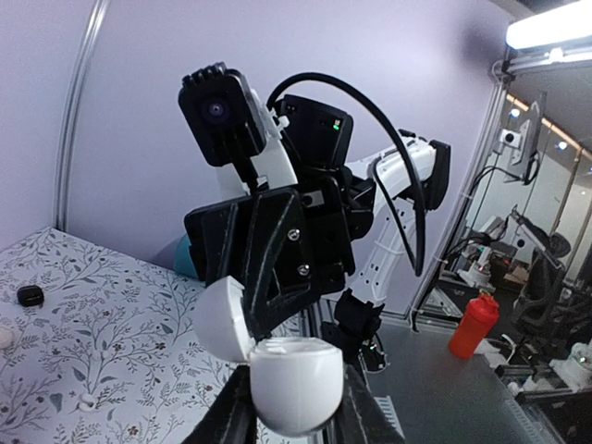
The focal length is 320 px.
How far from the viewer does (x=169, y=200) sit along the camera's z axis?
72.6cm

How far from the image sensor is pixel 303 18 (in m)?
0.612

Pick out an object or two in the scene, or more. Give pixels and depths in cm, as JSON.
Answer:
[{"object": "case", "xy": [296, 370], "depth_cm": 7.4}]

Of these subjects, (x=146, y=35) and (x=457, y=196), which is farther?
(x=457, y=196)

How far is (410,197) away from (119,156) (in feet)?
2.175

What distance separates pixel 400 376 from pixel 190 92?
646 millimetres

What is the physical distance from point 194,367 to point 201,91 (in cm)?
45.4

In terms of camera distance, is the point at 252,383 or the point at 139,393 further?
the point at 139,393

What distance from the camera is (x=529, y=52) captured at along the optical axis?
48.0 cm

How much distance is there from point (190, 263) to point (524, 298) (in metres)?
2.634

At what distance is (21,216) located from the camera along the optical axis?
559 millimetres

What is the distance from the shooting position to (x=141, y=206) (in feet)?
2.389

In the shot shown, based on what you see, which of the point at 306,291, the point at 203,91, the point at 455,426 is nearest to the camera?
the point at 203,91

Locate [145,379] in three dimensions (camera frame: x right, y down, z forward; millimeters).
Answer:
(-222, 244, 397)

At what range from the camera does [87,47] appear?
591 millimetres

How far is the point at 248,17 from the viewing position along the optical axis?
60.9 centimetres

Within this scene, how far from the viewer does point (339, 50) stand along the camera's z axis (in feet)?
2.089

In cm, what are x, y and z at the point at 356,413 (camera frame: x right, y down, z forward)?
(1.6, 5.1, 7.0)
